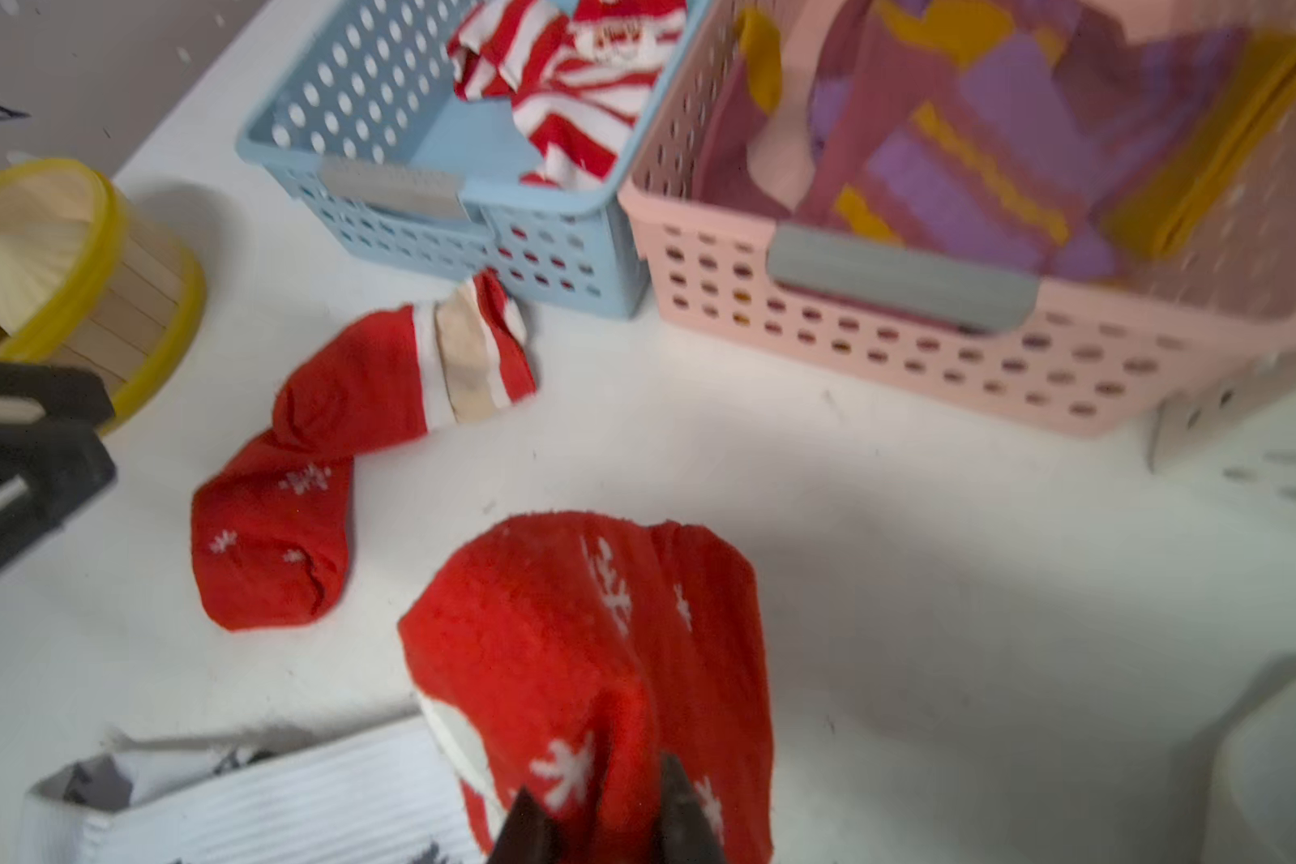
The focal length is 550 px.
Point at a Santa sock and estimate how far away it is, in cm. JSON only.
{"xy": [420, 368], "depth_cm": 29.0}
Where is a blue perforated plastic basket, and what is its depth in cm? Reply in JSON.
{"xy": [404, 209], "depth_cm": 24.5}
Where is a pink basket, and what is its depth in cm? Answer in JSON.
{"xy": [1101, 351], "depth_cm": 17.6}
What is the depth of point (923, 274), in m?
0.171
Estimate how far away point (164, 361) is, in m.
0.332
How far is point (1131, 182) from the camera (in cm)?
23.6
